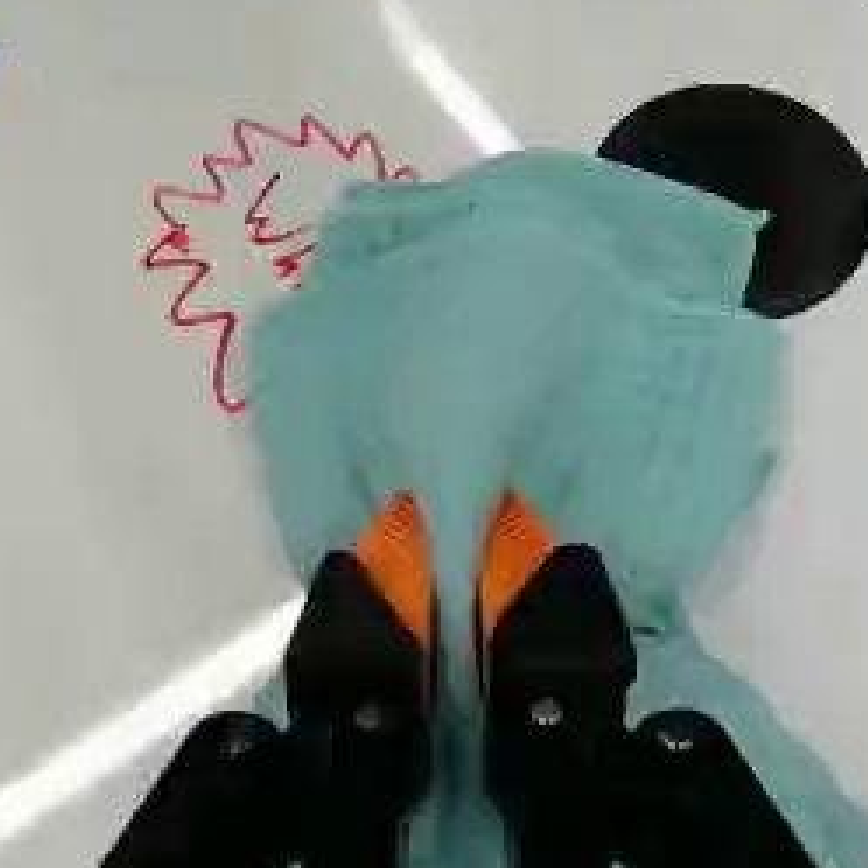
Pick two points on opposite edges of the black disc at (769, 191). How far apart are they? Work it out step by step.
Real size ≈ 8.7 cm
Endpoints: (671, 91), (852, 276)
Apparent size = √((852 − 671)² + (276 − 91)²) = 259 px
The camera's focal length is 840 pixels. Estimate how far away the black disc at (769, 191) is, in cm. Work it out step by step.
Depth = focal length × real size / apparent size = 840 × 8.7 / 259 = 28.2 cm
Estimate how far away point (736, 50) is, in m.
0.29
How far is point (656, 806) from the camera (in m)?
0.12
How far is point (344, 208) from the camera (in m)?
0.26
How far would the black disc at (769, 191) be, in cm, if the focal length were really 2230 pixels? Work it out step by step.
Depth = focal length × real size / apparent size = 2230 × 8.7 / 259 = 74.9 cm
